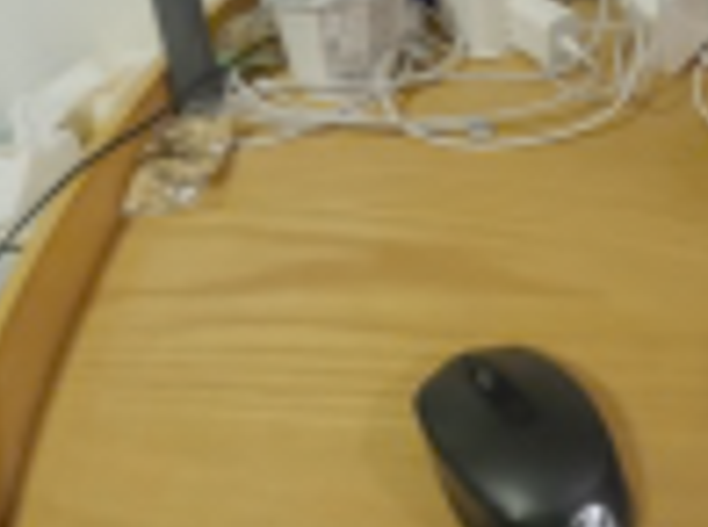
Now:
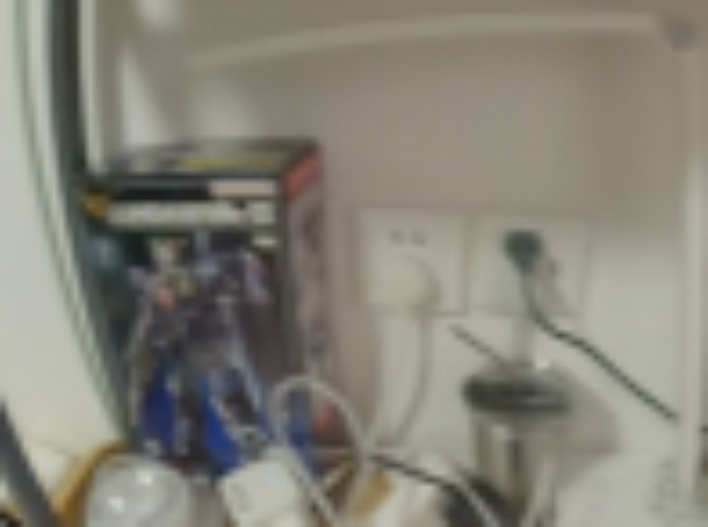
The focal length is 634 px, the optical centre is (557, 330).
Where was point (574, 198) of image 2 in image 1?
out of view
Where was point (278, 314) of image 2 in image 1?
out of view
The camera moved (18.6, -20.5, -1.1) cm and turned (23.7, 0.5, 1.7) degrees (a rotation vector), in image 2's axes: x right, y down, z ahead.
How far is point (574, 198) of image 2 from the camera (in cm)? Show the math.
Same point in image 1: out of view, so can't triangulate
Depth by eye ≈ 47.7 cm
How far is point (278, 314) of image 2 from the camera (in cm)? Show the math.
Same point in image 1: out of view, so can't triangulate
Depth by eye ≈ 43.0 cm
